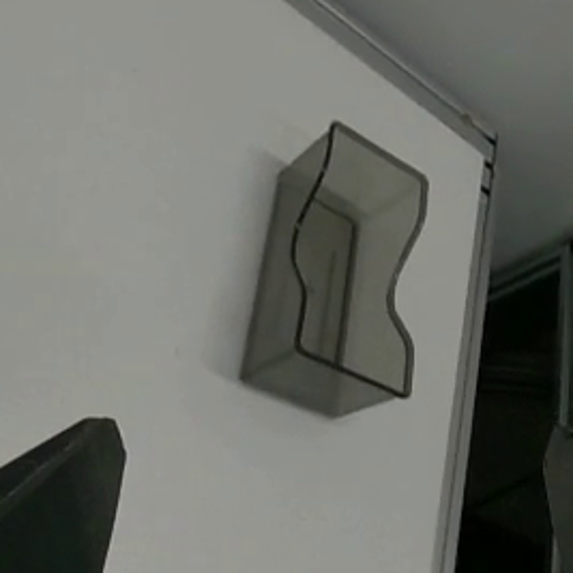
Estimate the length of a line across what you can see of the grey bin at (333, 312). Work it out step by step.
True size ≈ 17.3 cm
Opposite edges: (320, 413), (370, 143)
Apparent size = √((370 - 320)² + (413 - 143)²) = 275 px
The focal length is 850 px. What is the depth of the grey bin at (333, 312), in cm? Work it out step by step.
Distance from the camera = focal length × true size / apparent size = 850 × 17.3 / 275 = 53.5 cm
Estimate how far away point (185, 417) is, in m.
0.458
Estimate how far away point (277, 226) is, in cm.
53.3
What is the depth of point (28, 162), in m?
0.449
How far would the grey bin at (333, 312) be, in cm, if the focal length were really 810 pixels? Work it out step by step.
Distance from the camera = focal length × true size / apparent size = 810 × 17.3 / 275 = 51.0 cm
